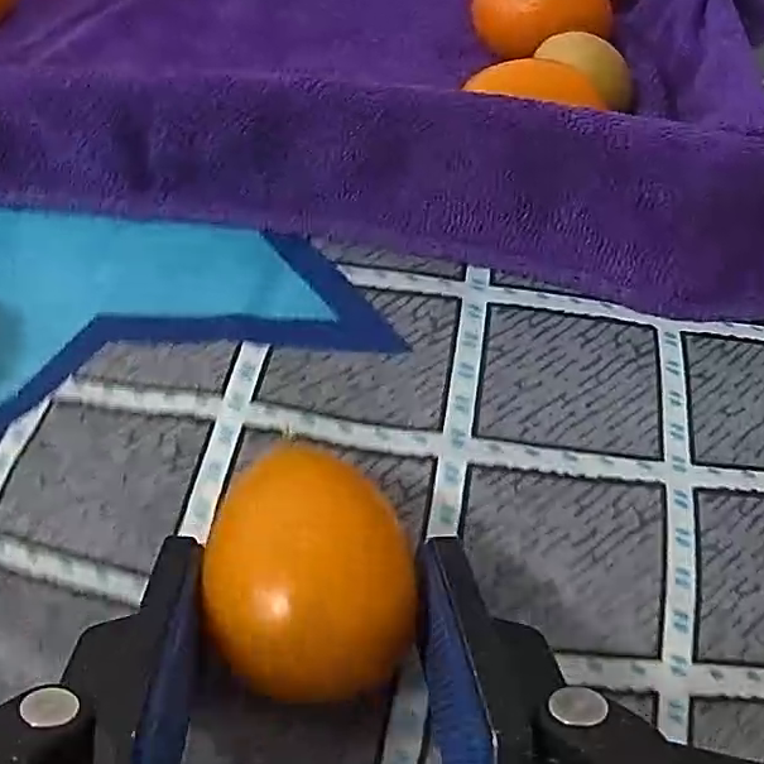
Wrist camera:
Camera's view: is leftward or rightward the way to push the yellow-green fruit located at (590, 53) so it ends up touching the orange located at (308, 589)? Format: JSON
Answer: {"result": "leftward"}
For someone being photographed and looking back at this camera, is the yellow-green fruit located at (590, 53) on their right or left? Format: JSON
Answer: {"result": "left"}
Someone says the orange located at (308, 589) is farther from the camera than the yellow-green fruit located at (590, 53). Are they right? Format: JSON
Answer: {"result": "no"}
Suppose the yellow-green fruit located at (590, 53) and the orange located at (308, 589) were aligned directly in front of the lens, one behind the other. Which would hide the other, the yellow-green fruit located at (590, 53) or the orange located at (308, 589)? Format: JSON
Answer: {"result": "the orange"}
